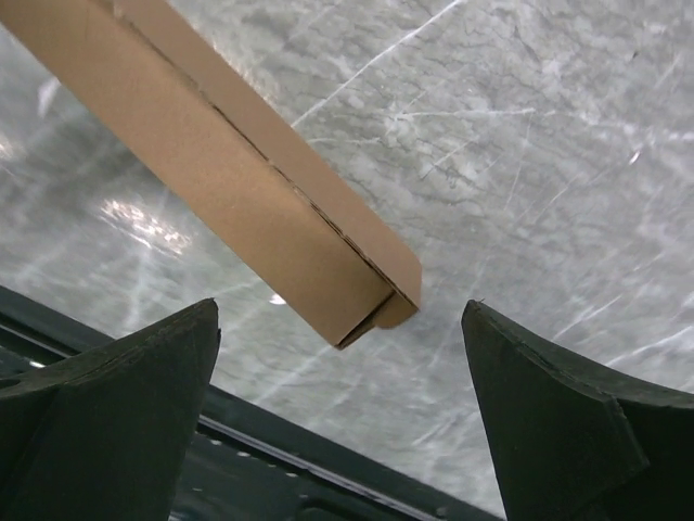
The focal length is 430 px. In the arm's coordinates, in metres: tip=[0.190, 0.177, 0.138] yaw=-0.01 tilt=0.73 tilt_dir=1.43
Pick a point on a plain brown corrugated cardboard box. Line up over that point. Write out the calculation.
Plain brown corrugated cardboard box: pixel (309, 212)
Where the gripper would land: (339, 310)
Gap right in the image ≈ -0.009 m
Gap up in the image ≈ 0.035 m
Image right, in the arm's axes = (cos(yaw), sin(yaw)) = (cos(-0.01), sin(-0.01)) = (1.000, -0.010)
Image up, in the arm's axes = (-sin(yaw), cos(yaw)) = (0.010, 1.000)
Move = gap right * image right + gap up * image up = -0.009 * (1.000, -0.010) + 0.035 * (0.010, 1.000) = (-0.009, 0.035) m
Target = tip + move = (0.190, 0.177) + (-0.009, 0.035) = (0.181, 0.212) m
Distance to move = sqrt((-0.009)^2 + 0.035^2) = 0.036 m
Lined up before moving (within 0.02 m)? 0.036 >= 0.02, so no
